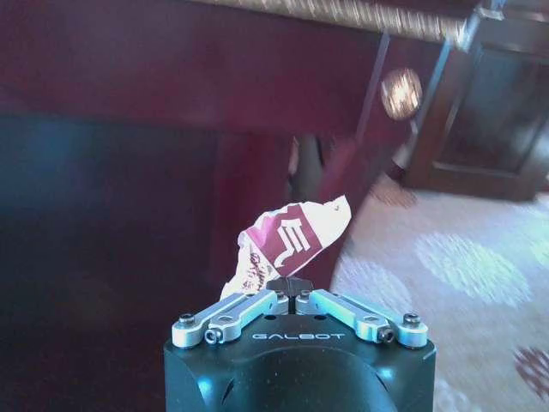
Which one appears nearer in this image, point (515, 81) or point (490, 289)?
point (490, 289)

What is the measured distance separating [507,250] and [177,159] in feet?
5.053

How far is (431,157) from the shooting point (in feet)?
6.229

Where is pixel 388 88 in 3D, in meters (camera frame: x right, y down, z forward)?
(0.125, -0.127, 0.356)

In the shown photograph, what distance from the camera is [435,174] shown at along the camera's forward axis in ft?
6.375

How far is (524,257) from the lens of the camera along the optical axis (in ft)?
4.897

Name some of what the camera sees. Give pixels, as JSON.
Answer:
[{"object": "table", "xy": [171, 76]}]

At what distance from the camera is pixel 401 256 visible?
1.367 meters

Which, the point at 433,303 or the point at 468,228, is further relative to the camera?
the point at 468,228

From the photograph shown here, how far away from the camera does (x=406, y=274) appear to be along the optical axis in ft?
4.160

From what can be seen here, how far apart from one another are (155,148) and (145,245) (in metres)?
0.282

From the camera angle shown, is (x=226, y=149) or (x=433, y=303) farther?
(x=433, y=303)

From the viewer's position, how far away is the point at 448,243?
1.503 meters

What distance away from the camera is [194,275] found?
94.2 centimetres

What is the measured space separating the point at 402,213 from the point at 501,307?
640 millimetres

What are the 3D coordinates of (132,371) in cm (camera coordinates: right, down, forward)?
(-29.9, 35.2, 71.9)

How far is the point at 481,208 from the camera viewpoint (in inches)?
74.75

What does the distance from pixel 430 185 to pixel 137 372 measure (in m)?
1.823
